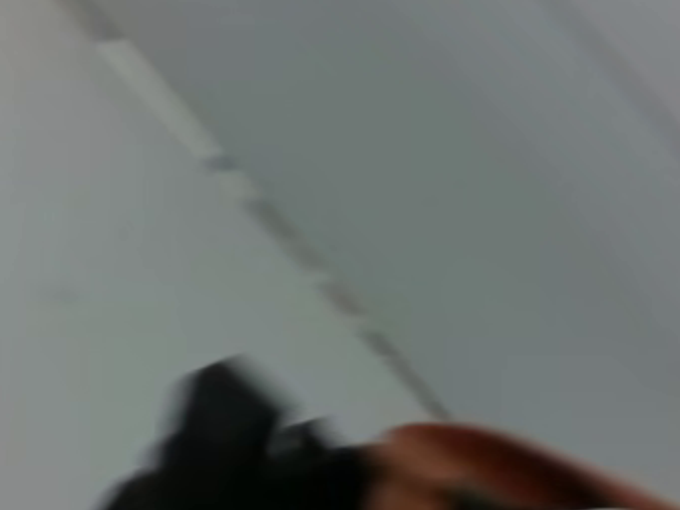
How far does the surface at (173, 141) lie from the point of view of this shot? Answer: It's 93.8 cm away.
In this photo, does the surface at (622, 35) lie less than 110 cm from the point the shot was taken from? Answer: yes
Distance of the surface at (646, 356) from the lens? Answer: Roughly 74.8 cm.
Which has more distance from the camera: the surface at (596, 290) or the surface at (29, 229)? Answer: Looks like the surface at (29, 229).
